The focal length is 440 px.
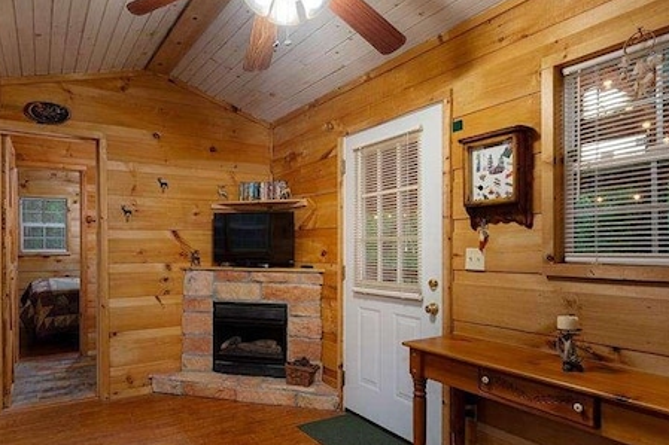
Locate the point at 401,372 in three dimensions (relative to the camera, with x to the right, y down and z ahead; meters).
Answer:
(0.43, 0.99, 2.85)

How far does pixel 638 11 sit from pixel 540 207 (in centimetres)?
84

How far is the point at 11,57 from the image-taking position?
288cm

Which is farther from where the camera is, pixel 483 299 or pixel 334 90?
pixel 334 90

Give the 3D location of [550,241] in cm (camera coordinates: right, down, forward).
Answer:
(97, 9, 208)

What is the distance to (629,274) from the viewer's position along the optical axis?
1828mm

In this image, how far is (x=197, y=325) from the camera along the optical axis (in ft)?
12.4

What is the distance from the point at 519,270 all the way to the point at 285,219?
6.94ft

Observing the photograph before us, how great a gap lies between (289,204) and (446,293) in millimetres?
1756

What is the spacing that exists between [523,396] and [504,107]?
1.41 metres

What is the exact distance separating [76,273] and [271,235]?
3947mm

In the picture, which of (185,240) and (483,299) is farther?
(185,240)

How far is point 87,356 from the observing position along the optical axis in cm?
467

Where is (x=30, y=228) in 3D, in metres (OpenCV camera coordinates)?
(-4.34, 0.08, 5.93)

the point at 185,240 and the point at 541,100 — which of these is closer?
the point at 541,100

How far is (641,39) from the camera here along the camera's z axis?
1880mm

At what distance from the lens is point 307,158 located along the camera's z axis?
12.7 feet

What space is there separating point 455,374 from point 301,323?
1.80 metres

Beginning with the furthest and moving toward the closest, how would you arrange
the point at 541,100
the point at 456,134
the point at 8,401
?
the point at 8,401, the point at 456,134, the point at 541,100

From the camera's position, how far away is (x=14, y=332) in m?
3.80

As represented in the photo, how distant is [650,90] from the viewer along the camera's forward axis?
187 cm

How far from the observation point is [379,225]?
10.2 ft

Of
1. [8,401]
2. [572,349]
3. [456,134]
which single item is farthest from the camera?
[8,401]
